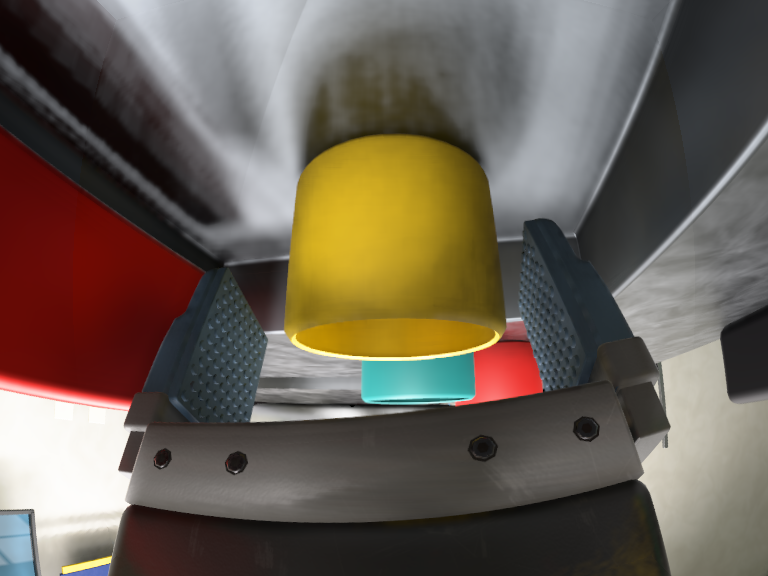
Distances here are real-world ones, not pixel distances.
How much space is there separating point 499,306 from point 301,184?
0.243ft

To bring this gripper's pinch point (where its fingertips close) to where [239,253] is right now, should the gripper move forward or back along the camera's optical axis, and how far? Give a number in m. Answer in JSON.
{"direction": "forward", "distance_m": 0.069}

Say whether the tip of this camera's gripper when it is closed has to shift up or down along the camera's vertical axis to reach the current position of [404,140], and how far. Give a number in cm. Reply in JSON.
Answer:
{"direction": "up", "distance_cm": 4.3}

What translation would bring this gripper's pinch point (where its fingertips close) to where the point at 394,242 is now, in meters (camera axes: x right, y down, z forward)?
(0.004, -0.011, -0.031)

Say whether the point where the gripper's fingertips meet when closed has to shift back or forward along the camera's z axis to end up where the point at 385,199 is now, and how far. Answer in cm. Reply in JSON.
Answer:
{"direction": "back", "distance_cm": 2.7}

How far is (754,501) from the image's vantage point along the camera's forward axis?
3.16 m

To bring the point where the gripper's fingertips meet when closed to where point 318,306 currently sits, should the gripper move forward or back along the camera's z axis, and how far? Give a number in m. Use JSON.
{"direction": "back", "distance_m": 0.030}

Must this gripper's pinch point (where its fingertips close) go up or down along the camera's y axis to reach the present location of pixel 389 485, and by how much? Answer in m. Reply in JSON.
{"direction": "down", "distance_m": 0.031}

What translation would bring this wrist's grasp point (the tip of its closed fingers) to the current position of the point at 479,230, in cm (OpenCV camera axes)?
(2.9, -1.6, -2.0)

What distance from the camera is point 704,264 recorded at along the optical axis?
0.727 ft

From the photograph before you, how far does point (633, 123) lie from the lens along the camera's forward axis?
101 millimetres

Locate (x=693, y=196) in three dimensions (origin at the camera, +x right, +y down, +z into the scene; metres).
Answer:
(0.077, -0.023, 0.076)

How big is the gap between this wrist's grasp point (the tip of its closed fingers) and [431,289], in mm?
37

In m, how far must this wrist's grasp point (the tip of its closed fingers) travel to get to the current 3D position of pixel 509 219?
0.07

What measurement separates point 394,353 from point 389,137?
0.09 metres

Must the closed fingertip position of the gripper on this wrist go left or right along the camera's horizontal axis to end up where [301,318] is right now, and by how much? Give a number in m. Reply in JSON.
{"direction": "left", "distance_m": 0.021}

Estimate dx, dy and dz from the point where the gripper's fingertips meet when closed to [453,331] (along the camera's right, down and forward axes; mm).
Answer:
(29, 17, 21)

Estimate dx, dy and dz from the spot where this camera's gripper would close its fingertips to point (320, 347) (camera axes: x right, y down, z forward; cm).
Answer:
(-2.2, 2.2, 1.4)

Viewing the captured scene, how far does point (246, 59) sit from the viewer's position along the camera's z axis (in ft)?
0.28

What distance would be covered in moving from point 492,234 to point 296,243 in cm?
6.0
